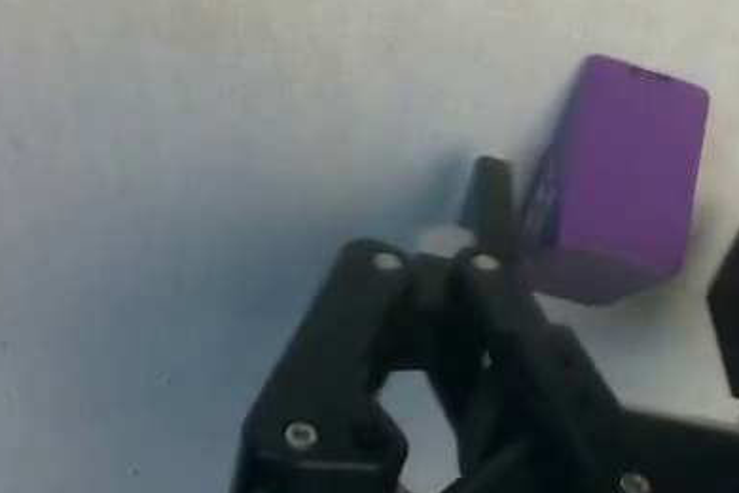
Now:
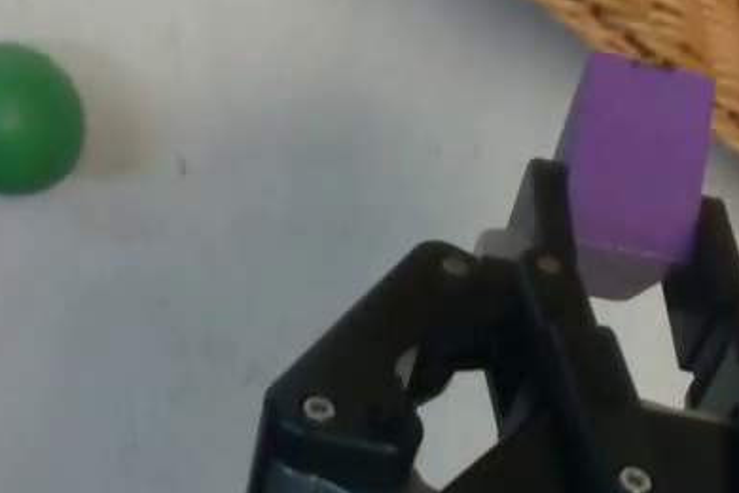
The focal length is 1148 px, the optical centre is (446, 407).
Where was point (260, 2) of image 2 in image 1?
out of view
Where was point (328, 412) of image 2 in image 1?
moved
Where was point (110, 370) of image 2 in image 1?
[149, 255]
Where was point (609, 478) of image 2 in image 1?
moved
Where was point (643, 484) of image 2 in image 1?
moved
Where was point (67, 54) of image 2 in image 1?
out of view
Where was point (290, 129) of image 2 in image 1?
out of view
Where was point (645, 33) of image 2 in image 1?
out of view
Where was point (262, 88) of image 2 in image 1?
out of view
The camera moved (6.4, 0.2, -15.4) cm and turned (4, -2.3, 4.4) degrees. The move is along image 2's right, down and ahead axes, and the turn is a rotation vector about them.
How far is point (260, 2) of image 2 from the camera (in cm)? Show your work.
Match in image 1: out of view, so can't triangulate
Depth by eye ≈ 35.2 cm
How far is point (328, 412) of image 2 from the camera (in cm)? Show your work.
Match in image 1: it moved, so can't triangulate
Depth by eye ≈ 15.6 cm
